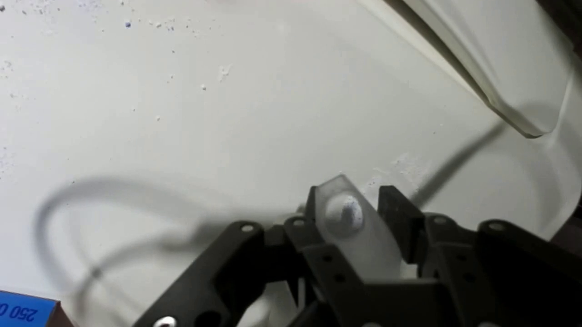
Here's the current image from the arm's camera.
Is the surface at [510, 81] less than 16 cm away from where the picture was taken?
No

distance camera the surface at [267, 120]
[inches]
It's 9.0 in away.

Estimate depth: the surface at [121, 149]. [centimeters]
It's 21.0 cm away.

